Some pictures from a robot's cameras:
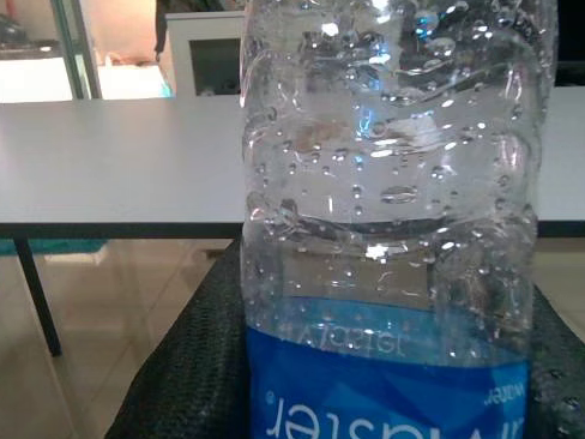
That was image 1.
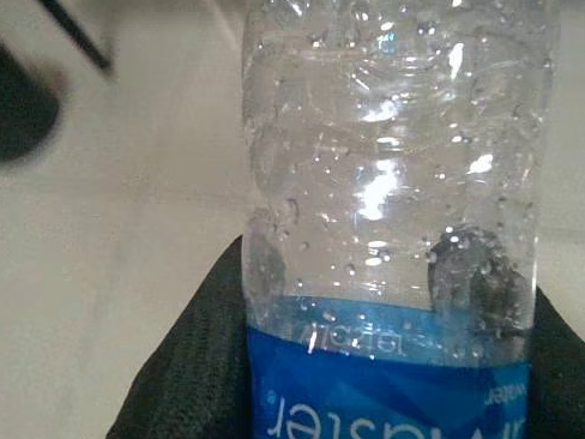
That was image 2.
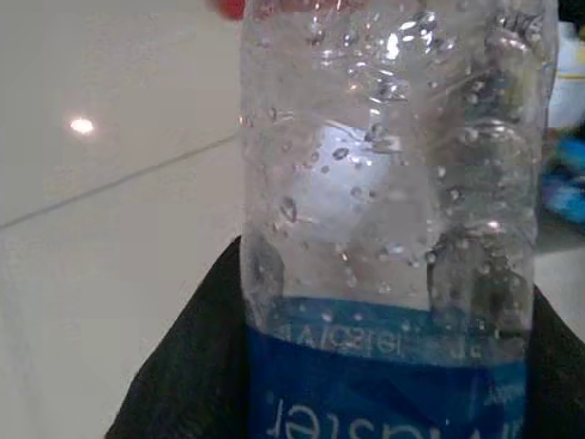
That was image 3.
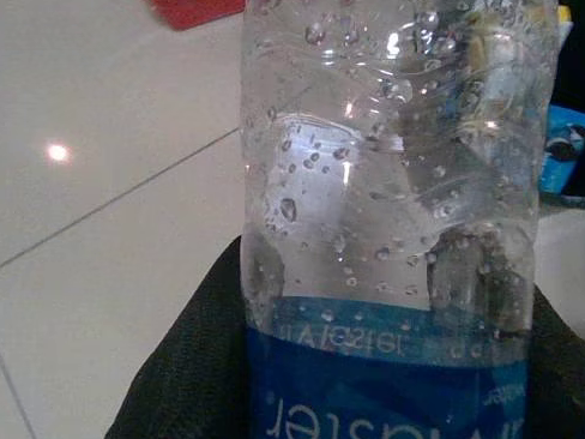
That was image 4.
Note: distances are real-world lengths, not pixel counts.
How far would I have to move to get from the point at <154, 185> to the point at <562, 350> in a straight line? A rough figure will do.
64 centimetres

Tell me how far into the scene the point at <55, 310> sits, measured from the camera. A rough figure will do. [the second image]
82 centimetres

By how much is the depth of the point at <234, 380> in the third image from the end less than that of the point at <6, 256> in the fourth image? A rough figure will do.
61 centimetres

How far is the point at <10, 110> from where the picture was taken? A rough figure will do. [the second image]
88 centimetres

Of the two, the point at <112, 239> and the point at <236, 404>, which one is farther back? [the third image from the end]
the point at <112, 239>

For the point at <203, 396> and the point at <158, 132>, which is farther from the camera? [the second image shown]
the point at <158, 132>

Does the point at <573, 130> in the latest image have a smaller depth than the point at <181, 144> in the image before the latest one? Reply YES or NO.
YES

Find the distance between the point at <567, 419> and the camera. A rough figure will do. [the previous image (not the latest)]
6 centimetres

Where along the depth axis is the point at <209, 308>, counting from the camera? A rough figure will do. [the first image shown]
7 centimetres

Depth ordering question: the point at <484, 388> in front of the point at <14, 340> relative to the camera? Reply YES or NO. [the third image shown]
YES

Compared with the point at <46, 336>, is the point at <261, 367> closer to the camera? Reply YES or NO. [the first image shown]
YES

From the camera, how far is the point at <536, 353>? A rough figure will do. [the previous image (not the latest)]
7 centimetres

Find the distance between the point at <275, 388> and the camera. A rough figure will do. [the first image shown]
6 centimetres

